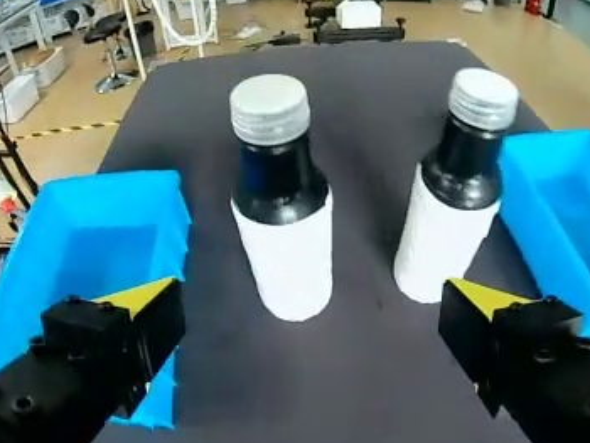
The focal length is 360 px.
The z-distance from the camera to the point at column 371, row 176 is 40.8cm.
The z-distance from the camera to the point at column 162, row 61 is 238.1cm.
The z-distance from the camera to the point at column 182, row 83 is 58.1cm.
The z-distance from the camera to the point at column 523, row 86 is 190.0cm.
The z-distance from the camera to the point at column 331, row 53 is 63.5cm.
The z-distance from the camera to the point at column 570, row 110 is 170.6cm.
